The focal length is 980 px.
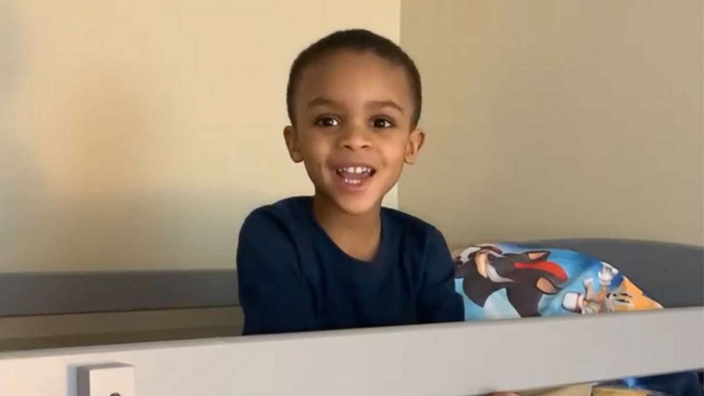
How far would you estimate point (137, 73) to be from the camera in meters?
1.41

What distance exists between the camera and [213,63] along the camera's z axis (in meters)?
1.48

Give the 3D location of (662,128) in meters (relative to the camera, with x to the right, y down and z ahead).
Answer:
(0.39, -0.09, 1.22)

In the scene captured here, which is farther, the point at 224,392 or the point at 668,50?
the point at 668,50

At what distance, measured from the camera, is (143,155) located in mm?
1418

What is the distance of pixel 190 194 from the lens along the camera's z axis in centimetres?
147

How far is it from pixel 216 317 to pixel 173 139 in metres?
0.27

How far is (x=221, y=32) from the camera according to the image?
1.49m

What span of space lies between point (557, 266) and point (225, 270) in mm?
483

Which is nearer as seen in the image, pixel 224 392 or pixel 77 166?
pixel 224 392

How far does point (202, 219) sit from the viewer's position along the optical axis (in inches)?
58.6

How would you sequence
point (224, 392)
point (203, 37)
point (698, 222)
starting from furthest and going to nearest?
point (203, 37) → point (698, 222) → point (224, 392)

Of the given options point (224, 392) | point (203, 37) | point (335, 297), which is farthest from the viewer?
point (203, 37)

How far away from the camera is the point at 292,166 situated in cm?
158

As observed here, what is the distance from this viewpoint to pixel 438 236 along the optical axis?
99cm

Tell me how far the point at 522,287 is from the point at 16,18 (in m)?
0.76

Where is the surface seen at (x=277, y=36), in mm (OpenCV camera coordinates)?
(-118, -257, 1564)

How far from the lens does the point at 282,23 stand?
1570mm

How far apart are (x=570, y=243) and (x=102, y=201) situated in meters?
0.65

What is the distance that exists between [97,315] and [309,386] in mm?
794

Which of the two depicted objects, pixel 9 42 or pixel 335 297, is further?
pixel 9 42

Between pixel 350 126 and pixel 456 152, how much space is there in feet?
2.42

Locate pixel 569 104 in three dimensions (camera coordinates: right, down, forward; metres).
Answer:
(0.30, -0.13, 1.35)
